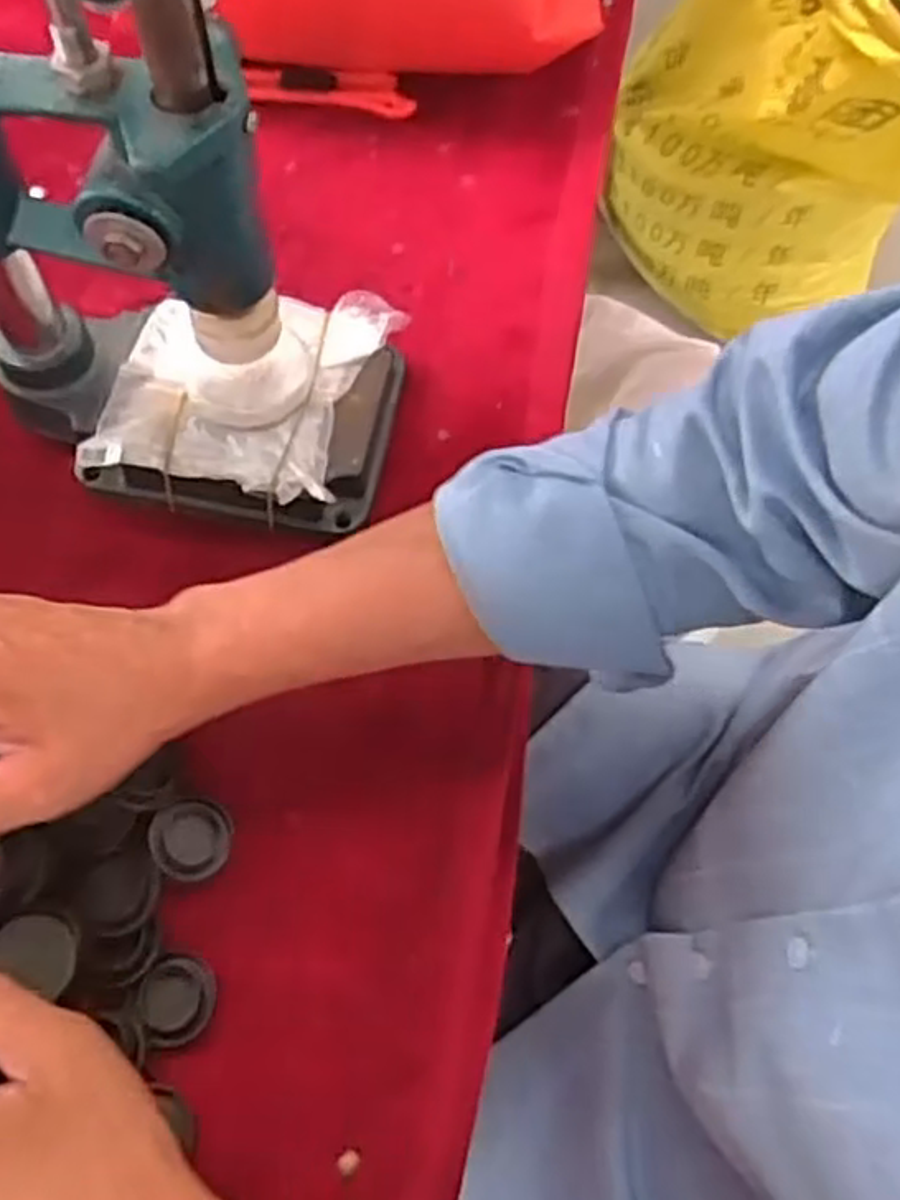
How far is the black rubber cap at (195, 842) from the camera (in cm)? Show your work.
Edges: (189, 798), (189, 887)
Real size ≈ 3.7 cm
Apparent size = 887 − 798 = 89 px
Focal length ≈ 1030 px
Depth = focal length × real size ÷ apparent size = 1030 × 3.7 ÷ 89 = 42.8 cm
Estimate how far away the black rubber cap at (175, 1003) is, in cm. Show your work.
Edges: (175, 954), (175, 1051)
Real size ≈ 3.8 cm
Apparent size = 1051 − 954 = 97 px
Depth = focal length × real size ÷ apparent size = 1030 × 3.8 ÷ 97 = 40.4 cm
